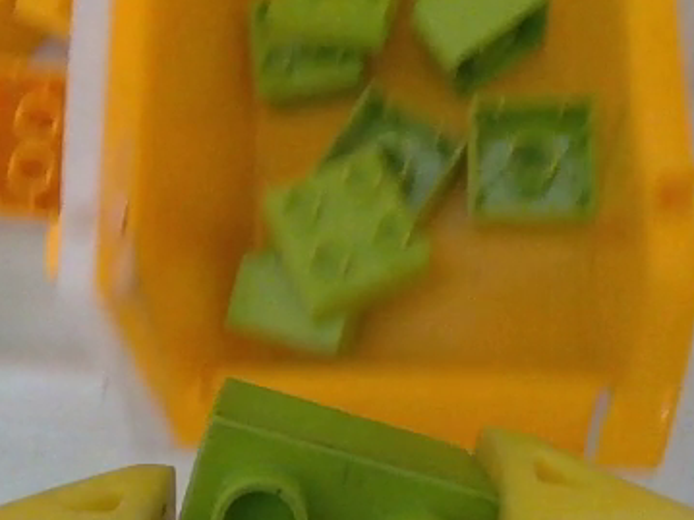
Shifting the light green lego brick at (341,225) which way, left or right in the camera view, would widen the horizontal gap between it and the slightly green brick at (530,147)? Answer: left
For the longest reach from an image edge to the slightly green brick at (530,147), should the arm enter from the right or left edge? Answer: left
